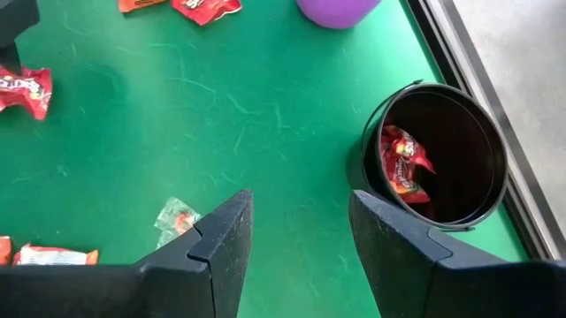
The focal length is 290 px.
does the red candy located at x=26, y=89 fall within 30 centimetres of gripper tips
No.
